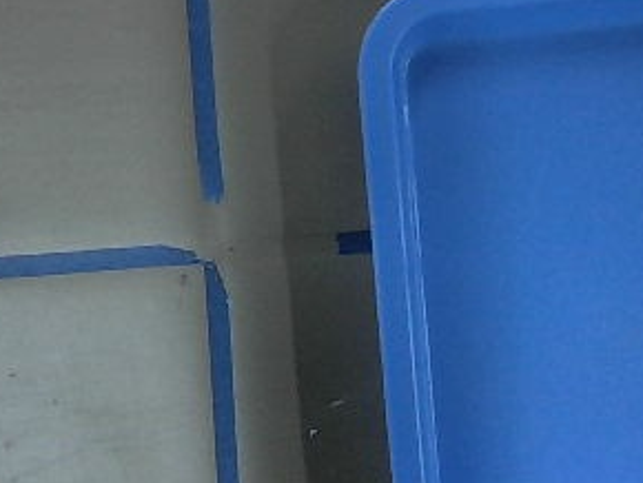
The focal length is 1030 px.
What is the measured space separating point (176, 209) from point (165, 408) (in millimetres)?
94

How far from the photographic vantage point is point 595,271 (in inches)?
19.20

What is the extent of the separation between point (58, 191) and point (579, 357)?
0.253m

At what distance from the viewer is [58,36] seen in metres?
0.457

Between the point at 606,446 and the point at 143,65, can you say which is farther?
the point at 606,446

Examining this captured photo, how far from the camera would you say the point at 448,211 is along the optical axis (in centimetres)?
47.9

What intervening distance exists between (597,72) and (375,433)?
19.4 centimetres

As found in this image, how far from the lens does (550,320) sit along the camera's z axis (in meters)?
0.489

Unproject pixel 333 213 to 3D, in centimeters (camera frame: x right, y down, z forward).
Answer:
(0.5, -1.3, 47.6)

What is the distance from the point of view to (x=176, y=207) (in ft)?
1.541

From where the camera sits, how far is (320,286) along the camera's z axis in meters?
0.479

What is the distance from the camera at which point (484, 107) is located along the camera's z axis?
47.5 cm

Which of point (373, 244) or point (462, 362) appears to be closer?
point (373, 244)

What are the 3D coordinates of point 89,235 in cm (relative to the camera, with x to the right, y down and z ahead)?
(-10.7, -0.3, 46.8)

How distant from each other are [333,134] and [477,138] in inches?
2.57

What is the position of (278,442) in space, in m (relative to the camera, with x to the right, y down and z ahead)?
(-0.021, 0.094, 0.485)

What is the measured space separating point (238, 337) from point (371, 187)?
97 millimetres

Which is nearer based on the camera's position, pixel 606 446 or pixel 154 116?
pixel 154 116

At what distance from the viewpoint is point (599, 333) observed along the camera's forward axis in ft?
1.612

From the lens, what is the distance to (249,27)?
464mm

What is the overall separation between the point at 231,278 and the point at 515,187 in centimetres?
13.6
